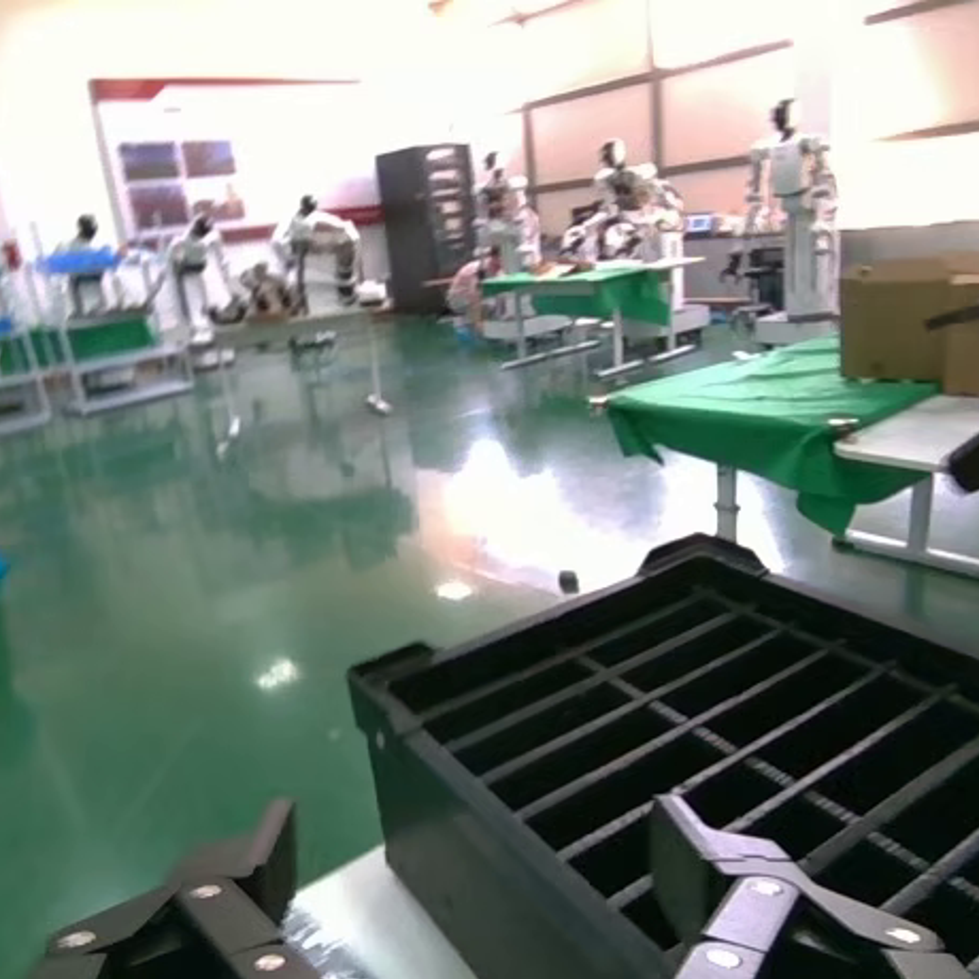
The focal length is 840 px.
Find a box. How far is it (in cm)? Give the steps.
Position in the image: (890, 296)
Edges: (920, 260), (920, 379)
Apparent size = 379 - 260 = 119 px
Real size: about 24.4 cm
Depth = focal length * real size / apparent size = 840 * 24.4 / 119 = 172.2 cm
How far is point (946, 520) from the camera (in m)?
2.769
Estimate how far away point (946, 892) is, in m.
0.381
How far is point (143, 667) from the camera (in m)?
2.556
